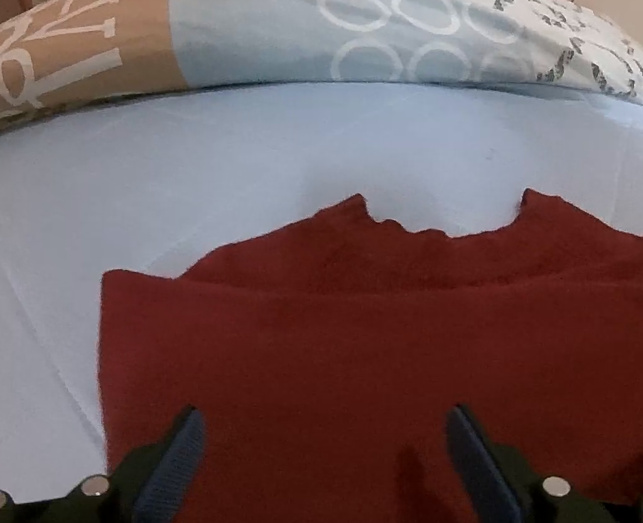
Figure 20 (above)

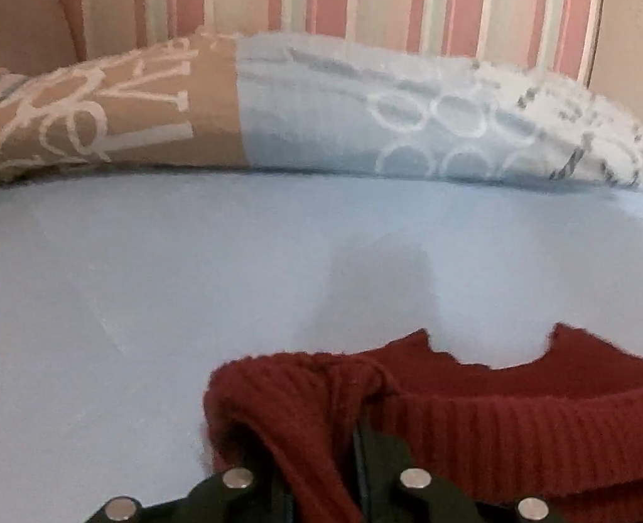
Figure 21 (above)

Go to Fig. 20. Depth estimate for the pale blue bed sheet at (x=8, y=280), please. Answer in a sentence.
The camera is 22.8 cm from the pale blue bed sheet at (x=8, y=280).

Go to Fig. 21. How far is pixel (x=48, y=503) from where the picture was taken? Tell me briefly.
Roughly 16.8 cm from the viewpoint.

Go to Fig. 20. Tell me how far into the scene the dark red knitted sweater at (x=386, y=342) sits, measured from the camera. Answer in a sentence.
The depth is 17.3 cm.

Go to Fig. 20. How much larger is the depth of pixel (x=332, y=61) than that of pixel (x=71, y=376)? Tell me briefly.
About 27.6 cm further away.

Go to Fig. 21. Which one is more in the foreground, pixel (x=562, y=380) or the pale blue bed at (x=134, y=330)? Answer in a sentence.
Pixel (x=562, y=380) sits closer.

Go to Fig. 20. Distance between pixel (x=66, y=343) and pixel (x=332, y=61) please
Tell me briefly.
~43.2 cm

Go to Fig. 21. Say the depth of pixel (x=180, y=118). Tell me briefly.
52.3 cm.

